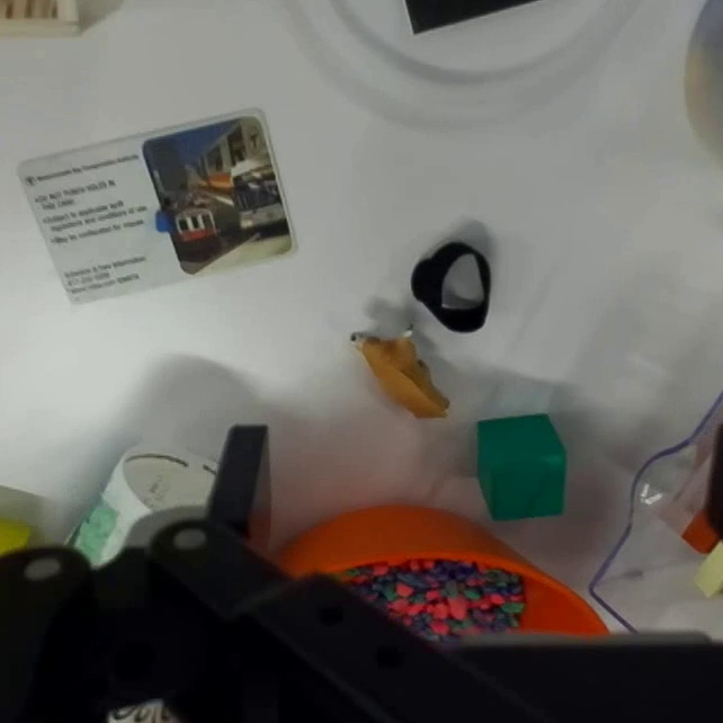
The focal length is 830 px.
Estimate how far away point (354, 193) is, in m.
0.292
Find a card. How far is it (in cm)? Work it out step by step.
Location: (160, 212)
Edges: (43, 235), (280, 181)
Span in pixels = sqrt((280 - 43)**2 + (235 - 181)**2) = 243 px
Real span ~ 8.7 cm
Distance = focal length * real span / span in pixels = 830 * 8.7 / 243 = 29.7 cm
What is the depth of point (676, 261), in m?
0.312
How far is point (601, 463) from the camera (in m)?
0.356
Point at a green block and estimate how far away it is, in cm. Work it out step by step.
Location: (520, 448)
Edges: (516, 416), (527, 517)
Span in pixels = sqrt((527 - 516)**2 + (517 - 416)**2) = 102 px
Real span ~ 4.0 cm
Distance = focal length * real span / span in pixels = 830 * 4.0 / 102 = 32.5 cm
